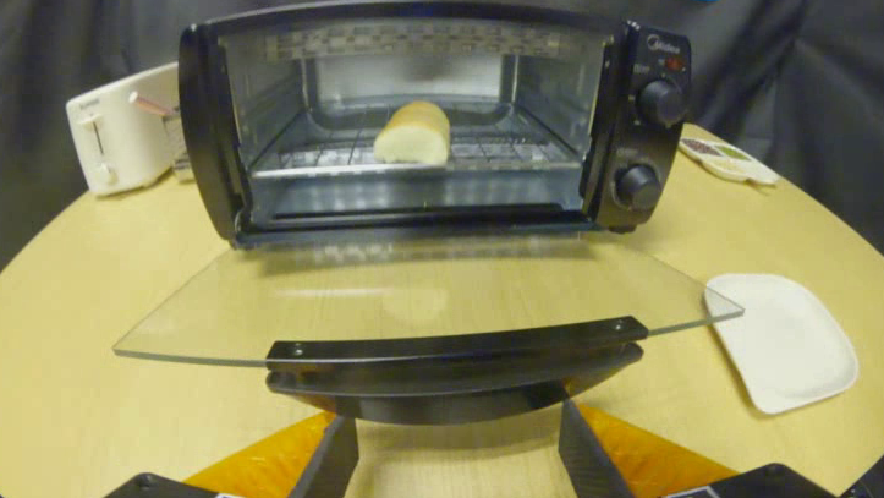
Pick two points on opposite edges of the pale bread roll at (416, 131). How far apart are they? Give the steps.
Physical span ≈ 4.3 cm
Edge pixels: (382, 130), (448, 133)
Span in pixels = √((448 − 382)² + (133 − 130)²) = 66 px
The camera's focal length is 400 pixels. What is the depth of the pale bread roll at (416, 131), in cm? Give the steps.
Depth = focal length × physical span / span in pixels = 400 × 4.3 / 66 = 26.1 cm
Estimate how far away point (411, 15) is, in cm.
18.8
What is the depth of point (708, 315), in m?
0.258
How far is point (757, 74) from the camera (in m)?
0.680
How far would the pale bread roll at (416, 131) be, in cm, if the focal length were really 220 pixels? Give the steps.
Depth = focal length × physical span / span in pixels = 220 × 4.3 / 66 = 14.3 cm
